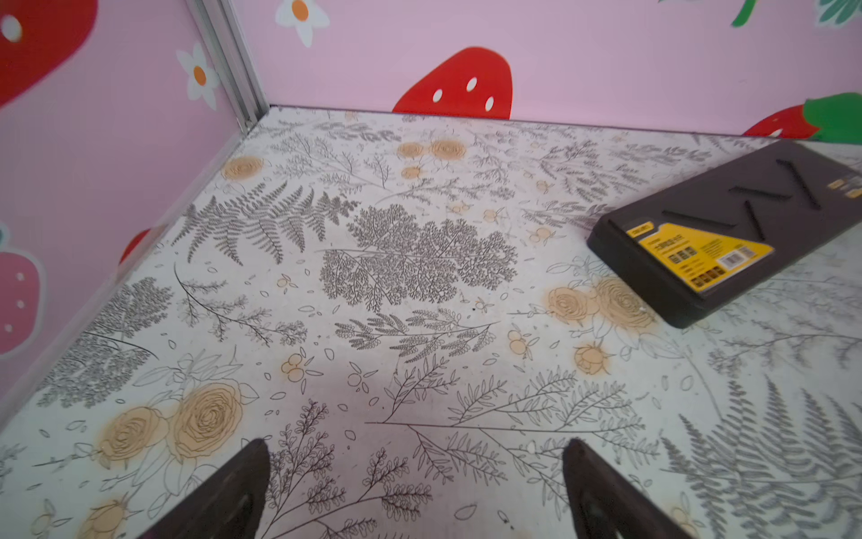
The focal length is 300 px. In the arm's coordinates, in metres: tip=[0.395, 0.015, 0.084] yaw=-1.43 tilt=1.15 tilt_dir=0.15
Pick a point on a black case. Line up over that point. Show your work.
Black case: pixel (770, 199)
Going straight down, the gripper lands at: (420, 491)
Gap right in the picture ≈ 0.282 m
Gap up in the picture ≈ 0.177 m
Picture right, in the arm's axes = (cos(yaw), sin(yaw)) = (cos(-1.43), sin(-1.43)) = (0.140, -0.990)
Picture up, in the arm's axes = (-sin(yaw), cos(yaw)) = (0.990, 0.140)
Move = gap right · picture right + gap up · picture up = 0.282 · (0.140, -0.990) + 0.177 · (0.990, 0.140) = (0.215, -0.254) m
Goal = tip + move = (0.395, 0.015) + (0.215, -0.254) = (0.610, -0.239) m
Distance to move = √(0.215² + (-0.254)²) = 0.333 m
Already lined up (within 0.02 m)? 0.333 ≥ 0.02, so no
